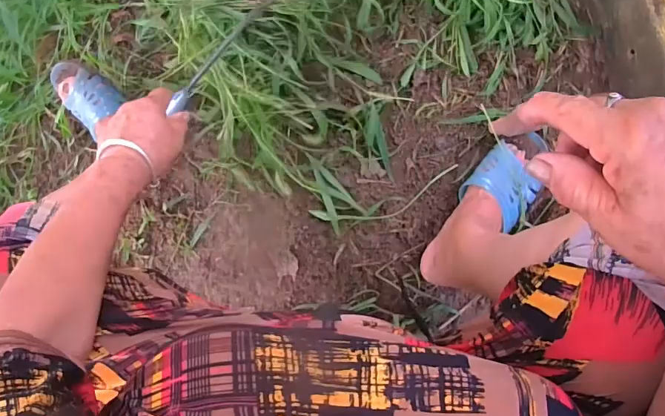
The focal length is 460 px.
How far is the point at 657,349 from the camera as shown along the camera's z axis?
0.773 feet

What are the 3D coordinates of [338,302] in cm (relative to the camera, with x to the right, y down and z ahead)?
(1.1, 13.9, 66.1)

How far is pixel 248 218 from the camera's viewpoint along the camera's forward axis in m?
0.692

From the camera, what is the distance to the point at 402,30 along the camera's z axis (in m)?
0.659

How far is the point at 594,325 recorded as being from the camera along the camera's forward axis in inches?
10.59

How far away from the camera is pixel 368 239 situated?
67.2cm

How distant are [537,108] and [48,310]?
33.2 centimetres

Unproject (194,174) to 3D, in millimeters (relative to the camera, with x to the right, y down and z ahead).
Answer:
(-219, -53, 702)

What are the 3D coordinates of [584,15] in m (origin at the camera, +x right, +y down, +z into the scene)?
(0.407, -0.288, 0.591)

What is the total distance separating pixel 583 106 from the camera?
0.639 feet

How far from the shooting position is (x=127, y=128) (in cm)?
40.3

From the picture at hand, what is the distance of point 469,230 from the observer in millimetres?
541

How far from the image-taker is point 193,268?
0.708 m
